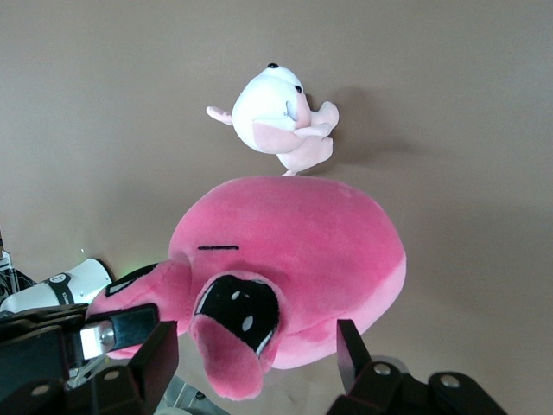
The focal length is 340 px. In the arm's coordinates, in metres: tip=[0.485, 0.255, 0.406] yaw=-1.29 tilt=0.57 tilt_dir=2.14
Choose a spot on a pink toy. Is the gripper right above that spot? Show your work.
Pink toy: at (277, 257)
Spot straight below the gripper: (256, 330)
Error right in the image: about -0.007 m (as if seen from straight overhead; perspective puts the point's pixel right of the landing spot)
Error up in the image: about 0.025 m
Image right, in the arm's axes = (cos(yaw), sin(yaw)) = (cos(-1.29), sin(-1.29)) = (0.277, -0.961)
Image up, in the arm's axes = (-sin(yaw), cos(yaw)) = (0.961, 0.277)
Move = error right * image right + error up * image up = -0.007 * (0.277, -0.961) + 0.025 * (0.961, 0.277) = (0.022, 0.014) m
New position = tip + move = (0.485, 0.255) + (0.022, 0.014) = (0.507, 0.269) m
Length of the move = sqrt(0.022^2 + 0.014^2) = 0.026 m
Lined up (within 0.02 m)? 0.026 >= 0.02, so no
